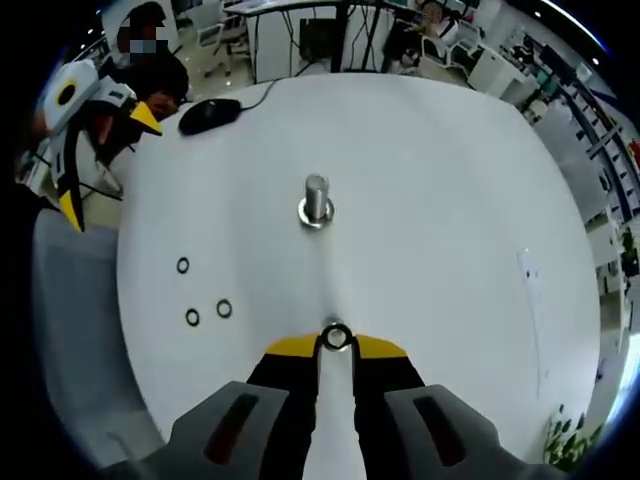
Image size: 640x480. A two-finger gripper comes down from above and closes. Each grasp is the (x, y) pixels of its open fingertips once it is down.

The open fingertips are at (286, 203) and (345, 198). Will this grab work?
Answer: Yes

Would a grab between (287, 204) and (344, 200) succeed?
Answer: Yes

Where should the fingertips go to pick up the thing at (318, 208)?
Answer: [[293, 202], [338, 201]]

